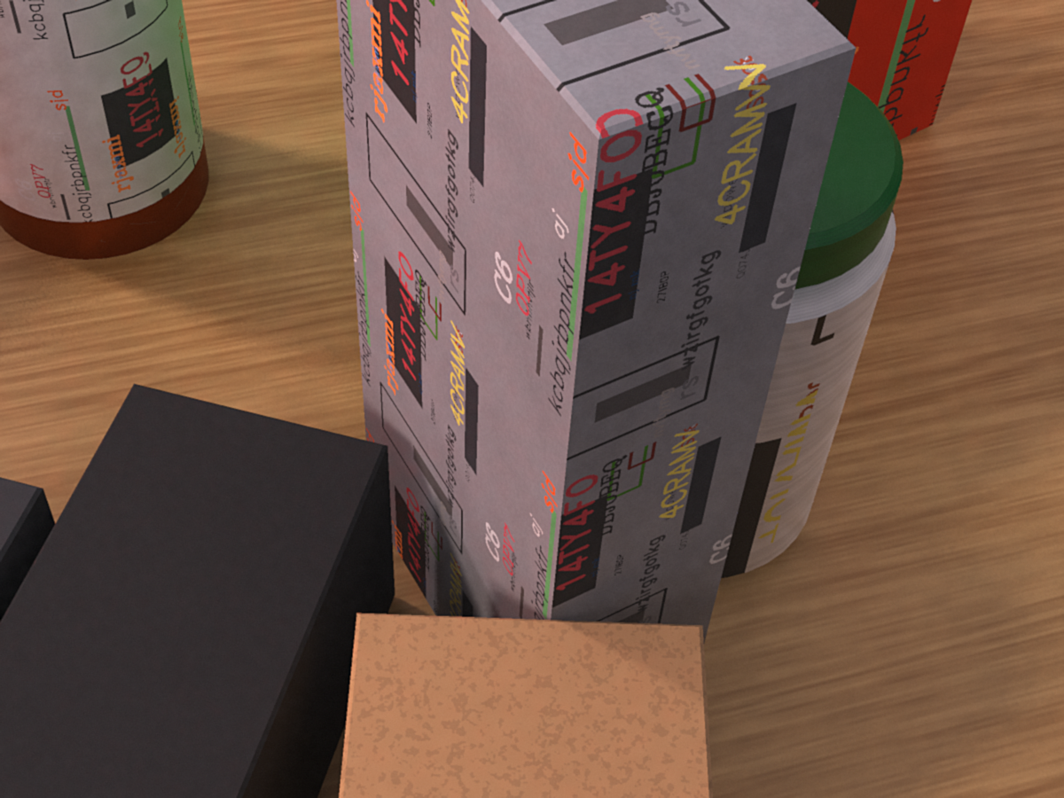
Pixel [761, 212] has a depth from the camera of 23.3 cm.
The depth at the box at pixel [577, 283] is 22.5 cm.
In this image, the depth of pixel [938, 152] is roughly 48.7 cm.
The distance from the camera to pixel [642, 448] is 26.6 cm.
Pixel [261, 339] lies at a distance from the box at pixel [577, 283] of about 21.9 cm.
From the viewpoint of this photo, pixel [505, 697] is 28.4 cm away.
Relative to pixel [680, 549], pixel [261, 339] is further back by 12.6 cm.
